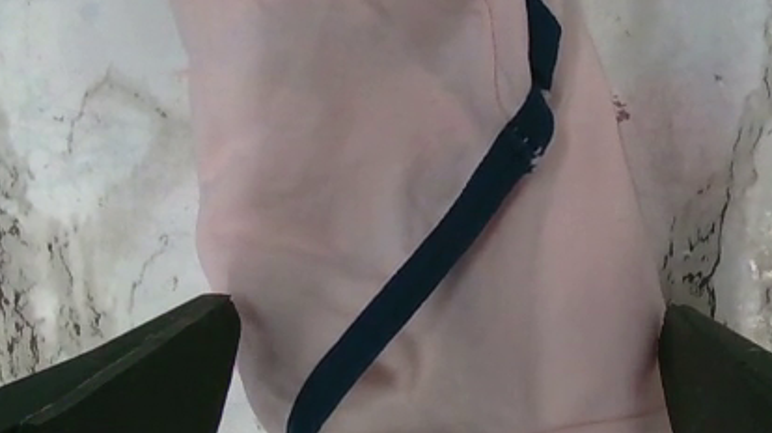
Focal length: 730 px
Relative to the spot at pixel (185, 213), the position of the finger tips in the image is lower.
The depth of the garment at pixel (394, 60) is 14.3 cm.
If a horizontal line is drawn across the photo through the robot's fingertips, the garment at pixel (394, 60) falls above it.
